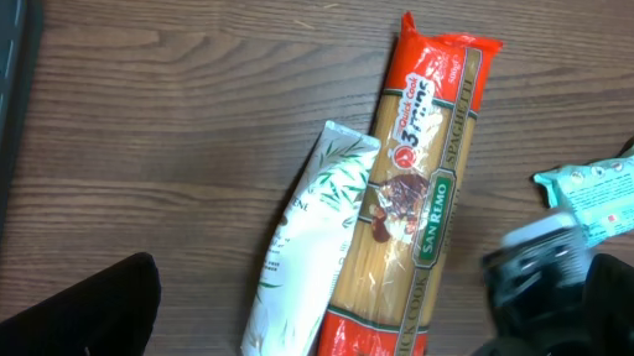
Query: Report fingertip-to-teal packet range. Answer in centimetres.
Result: 33.7
